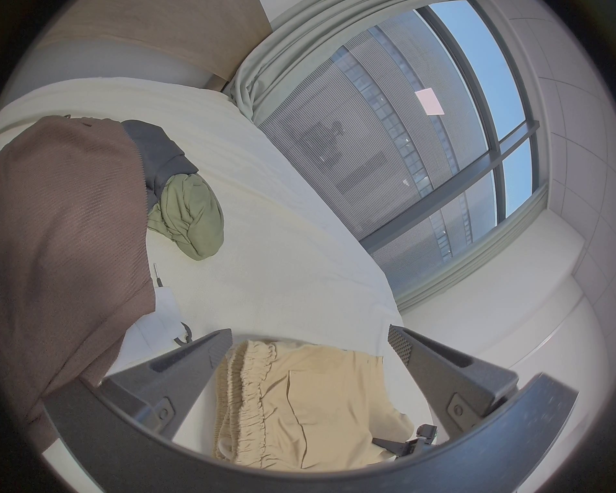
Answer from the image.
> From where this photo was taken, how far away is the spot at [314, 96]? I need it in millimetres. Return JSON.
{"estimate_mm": 851}
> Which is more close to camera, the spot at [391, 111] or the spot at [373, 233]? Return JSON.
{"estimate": "spot at [391, 111]"}
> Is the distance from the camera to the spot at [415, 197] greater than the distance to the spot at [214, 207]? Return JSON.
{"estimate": true}
